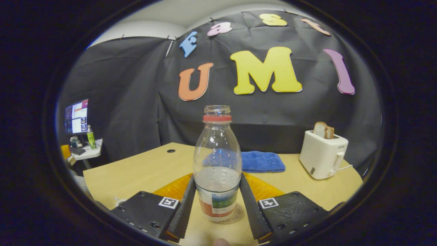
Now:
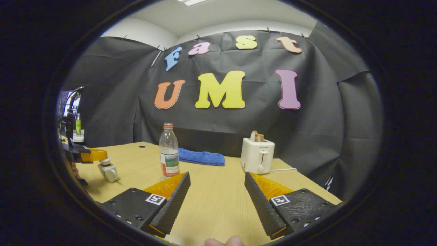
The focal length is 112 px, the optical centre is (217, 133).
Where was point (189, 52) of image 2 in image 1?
[208, 34]
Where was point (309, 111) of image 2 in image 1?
[359, 97]
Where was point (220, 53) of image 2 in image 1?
[248, 30]
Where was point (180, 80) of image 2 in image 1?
[206, 63]
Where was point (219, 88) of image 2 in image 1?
[263, 67]
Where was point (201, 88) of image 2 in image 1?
[238, 69]
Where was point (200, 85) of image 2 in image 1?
[236, 66]
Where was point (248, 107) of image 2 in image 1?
[306, 91]
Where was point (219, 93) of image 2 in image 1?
[264, 73]
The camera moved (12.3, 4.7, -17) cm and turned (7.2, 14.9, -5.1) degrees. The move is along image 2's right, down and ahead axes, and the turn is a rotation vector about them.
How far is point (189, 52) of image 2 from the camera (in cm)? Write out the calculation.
In image 1: (208, 34)
Lens distortion: too large to triangulate
Estimated depth ≈ 83.3 cm
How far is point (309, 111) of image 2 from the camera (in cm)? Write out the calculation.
In image 1: (359, 97)
Lens distortion: too large to triangulate
Estimated depth ≈ 52.6 cm
